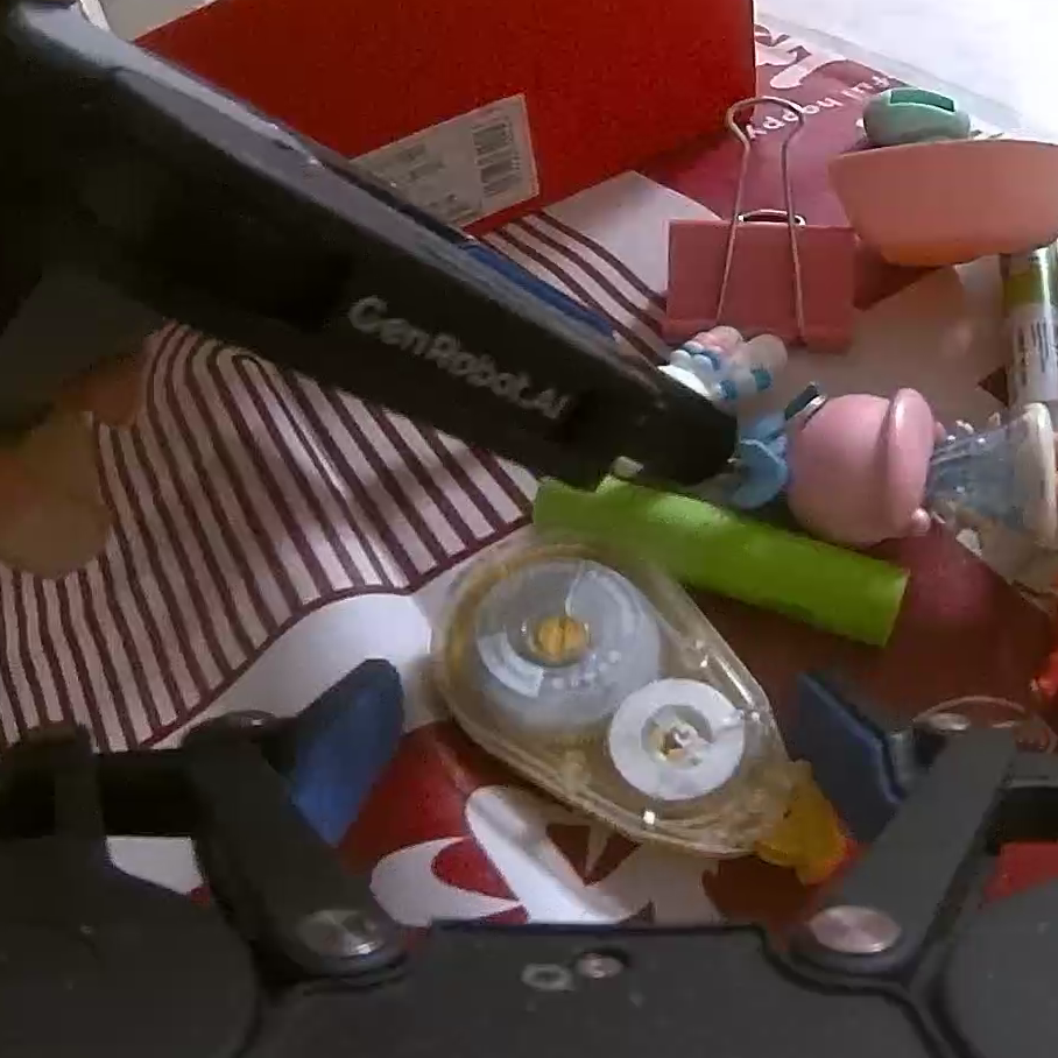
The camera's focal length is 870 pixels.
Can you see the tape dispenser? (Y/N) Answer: Y
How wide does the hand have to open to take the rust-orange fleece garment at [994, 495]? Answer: I don't see a rust-orange fleece garment.
